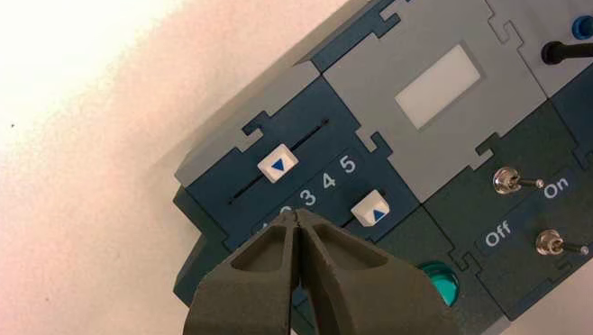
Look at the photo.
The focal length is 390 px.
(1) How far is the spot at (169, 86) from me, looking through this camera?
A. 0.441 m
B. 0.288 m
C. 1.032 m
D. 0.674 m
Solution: B. 0.288 m
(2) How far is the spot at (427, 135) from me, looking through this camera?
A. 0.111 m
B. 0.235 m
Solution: B. 0.235 m
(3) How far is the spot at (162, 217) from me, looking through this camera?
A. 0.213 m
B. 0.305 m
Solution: B. 0.305 m
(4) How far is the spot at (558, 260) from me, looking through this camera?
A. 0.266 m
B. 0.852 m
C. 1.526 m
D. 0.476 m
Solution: A. 0.266 m
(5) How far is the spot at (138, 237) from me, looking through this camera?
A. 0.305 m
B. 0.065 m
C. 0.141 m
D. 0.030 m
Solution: A. 0.305 m
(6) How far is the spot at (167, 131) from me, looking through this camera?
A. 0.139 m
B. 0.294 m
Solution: B. 0.294 m
